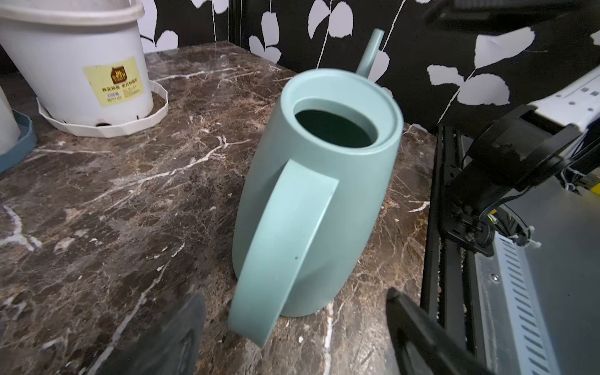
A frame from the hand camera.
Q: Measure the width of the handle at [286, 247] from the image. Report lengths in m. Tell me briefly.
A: The real-world width of the handle at [286, 247] is close to 0.024 meters.
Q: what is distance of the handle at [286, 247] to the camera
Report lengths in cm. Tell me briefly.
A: Looking through the camera, the handle at [286, 247] is about 9.4 centimeters away.
